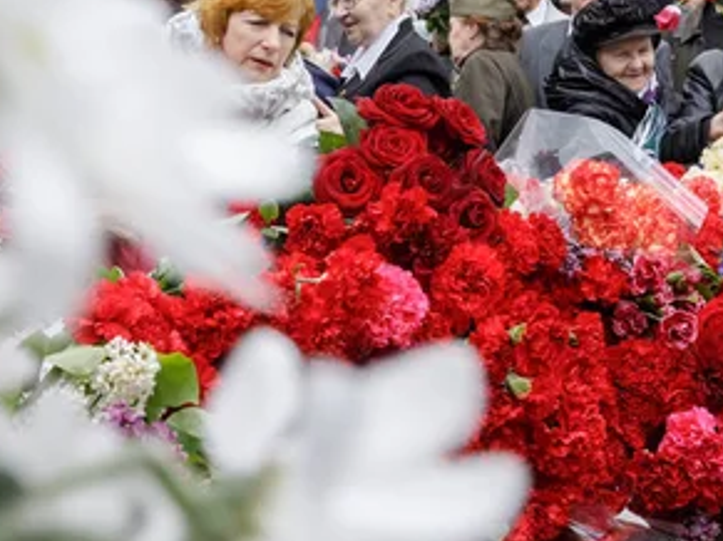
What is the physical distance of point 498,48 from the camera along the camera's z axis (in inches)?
212

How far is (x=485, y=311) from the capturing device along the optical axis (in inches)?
103

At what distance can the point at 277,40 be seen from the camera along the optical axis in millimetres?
3543

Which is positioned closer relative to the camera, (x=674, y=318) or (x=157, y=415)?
(x=157, y=415)

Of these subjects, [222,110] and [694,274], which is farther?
[694,274]

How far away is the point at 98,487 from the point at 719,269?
2.90 m

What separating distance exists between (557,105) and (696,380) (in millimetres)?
2045

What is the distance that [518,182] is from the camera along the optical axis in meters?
3.23

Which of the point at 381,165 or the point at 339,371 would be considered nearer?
the point at 339,371

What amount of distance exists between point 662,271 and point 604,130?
1.55 ft

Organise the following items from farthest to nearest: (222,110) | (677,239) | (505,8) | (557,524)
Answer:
(505,8)
(677,239)
(557,524)
(222,110)

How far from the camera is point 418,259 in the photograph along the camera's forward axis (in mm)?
2725

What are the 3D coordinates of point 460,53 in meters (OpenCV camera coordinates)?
(0.37, -0.81, 5.47)

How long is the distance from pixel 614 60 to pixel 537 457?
2321 mm

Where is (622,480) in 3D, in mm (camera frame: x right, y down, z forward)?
(478, 386, 2762)

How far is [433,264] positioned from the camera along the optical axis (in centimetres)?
273

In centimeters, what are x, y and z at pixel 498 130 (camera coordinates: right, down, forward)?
(44, -46, 480)

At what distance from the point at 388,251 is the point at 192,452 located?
772mm

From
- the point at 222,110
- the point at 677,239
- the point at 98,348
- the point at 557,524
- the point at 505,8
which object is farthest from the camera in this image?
the point at 505,8

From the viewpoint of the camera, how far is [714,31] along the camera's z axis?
6356 millimetres

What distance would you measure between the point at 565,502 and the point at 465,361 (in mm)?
2262

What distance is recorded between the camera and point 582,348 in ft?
8.98

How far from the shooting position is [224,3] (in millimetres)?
3547
